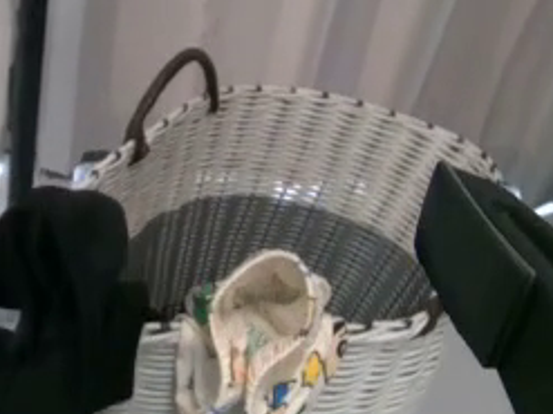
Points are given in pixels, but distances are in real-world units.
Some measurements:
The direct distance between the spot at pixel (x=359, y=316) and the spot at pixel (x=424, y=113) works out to 77.8 cm.
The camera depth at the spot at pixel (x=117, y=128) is 142.2 cm.
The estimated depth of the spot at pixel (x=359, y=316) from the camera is 92.6 cm.
